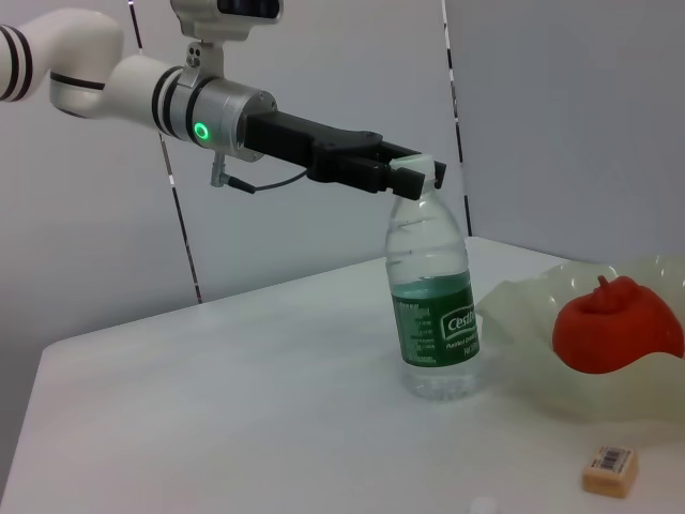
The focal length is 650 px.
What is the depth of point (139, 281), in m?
0.845
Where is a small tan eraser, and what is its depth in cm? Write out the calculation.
Position in the image: (610, 475)
Edges: (587, 466), (635, 475)
Apparent size = √((635 - 587)² + (475 - 466)²) = 49 px
Physical size ≈ 2.6 cm
Distance from the camera = focal length × physical size / apparent size = 650 × 2.6 / 49 = 34.5 cm
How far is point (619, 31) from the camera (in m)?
0.620
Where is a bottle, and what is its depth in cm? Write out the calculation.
Position in the image: (426, 259)
Edges: (412, 157), (446, 400)
Apparent size = √((446 - 412)² + (400 - 157)²) = 245 px
Physical size ≈ 17.8 cm
Distance from the camera = focal length × physical size / apparent size = 650 × 17.8 / 245 = 47.2 cm
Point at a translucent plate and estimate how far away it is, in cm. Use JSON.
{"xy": [519, 311], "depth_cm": 52.5}
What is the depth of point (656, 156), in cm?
61.8
